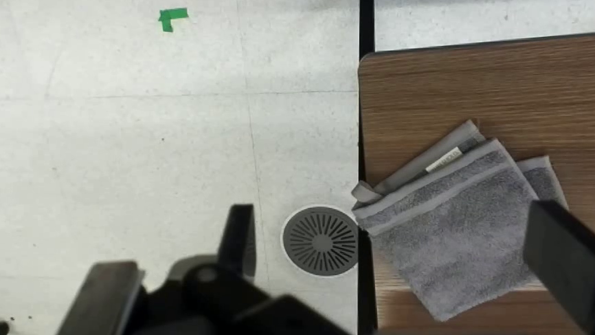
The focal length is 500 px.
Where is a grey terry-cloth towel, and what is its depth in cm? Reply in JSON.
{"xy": [443, 226], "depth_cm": 56.7}
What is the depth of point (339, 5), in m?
1.210
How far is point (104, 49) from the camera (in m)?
1.356
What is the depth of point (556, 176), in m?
0.527
